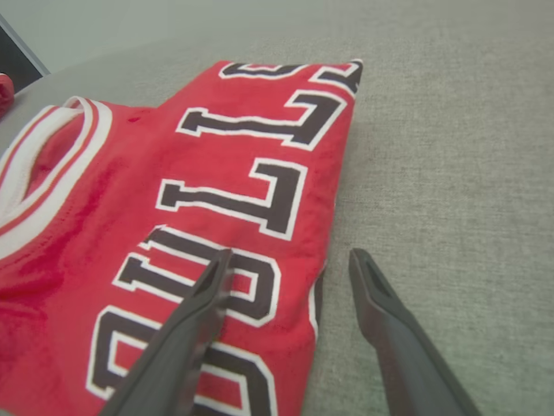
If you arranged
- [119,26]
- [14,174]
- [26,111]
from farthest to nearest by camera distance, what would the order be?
[119,26] → [26,111] → [14,174]

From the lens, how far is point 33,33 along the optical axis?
2.852ft

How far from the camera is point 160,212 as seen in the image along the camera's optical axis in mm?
113

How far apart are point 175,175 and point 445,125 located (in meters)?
0.126

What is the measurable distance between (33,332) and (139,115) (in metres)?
0.122

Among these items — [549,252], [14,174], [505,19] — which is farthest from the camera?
[505,19]

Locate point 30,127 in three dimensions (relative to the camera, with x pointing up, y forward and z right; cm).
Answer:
(4.8, 17.4, -14.7)

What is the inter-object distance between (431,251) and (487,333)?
3.2 cm

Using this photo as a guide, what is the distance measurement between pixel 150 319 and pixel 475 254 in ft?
0.373

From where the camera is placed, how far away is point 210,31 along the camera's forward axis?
34.0 cm

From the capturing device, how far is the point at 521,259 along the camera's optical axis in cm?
9.4

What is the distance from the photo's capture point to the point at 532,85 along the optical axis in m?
0.139

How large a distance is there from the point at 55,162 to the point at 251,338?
15.5cm

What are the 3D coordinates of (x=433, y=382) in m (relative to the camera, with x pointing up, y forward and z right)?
(-0.037, 0.056, 0.033)

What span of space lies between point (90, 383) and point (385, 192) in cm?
12.7

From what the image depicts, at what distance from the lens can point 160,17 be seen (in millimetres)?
735

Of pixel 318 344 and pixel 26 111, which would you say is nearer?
pixel 318 344

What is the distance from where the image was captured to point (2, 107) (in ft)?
1.241

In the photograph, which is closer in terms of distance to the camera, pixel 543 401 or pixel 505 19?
pixel 543 401

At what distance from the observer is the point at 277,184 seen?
10.0 centimetres

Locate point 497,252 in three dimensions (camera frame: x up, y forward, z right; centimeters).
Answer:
(-1.6, 9.7, 7.8)

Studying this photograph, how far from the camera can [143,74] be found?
11.76 inches

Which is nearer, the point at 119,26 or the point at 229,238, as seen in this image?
the point at 229,238
